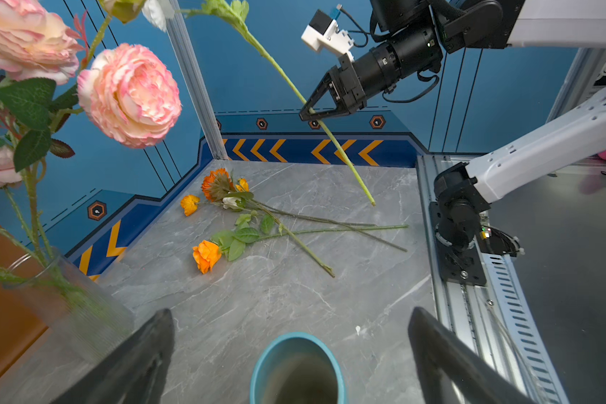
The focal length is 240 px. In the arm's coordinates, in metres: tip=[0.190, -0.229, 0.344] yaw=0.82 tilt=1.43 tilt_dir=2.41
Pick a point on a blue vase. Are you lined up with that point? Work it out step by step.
Blue vase: at (297, 374)
Going straight down, the gripper lands: below the picture
Gap right in the picture ≈ -0.021 m
Gap up in the picture ≈ 0.046 m
Picture right, in the arm's axes = (cos(yaw), sin(yaw)) = (cos(0.82), sin(0.82)) = (0.682, 0.731)
Picture up, in the arm's axes = (-sin(yaw), cos(yaw)) = (-0.731, 0.682)
Move = gap right * picture right + gap up * picture up = -0.021 * (0.682, 0.731) + 0.046 * (-0.731, 0.682) = (-0.048, 0.016) m
Goal = tip + move = (0.190, -0.229) + (-0.048, 0.016) = (0.142, -0.213) m
Distance to move = sqrt((-0.048)^2 + 0.016^2) = 0.051 m
Lined up (within 0.02 m)? 0.051 >= 0.02, so no
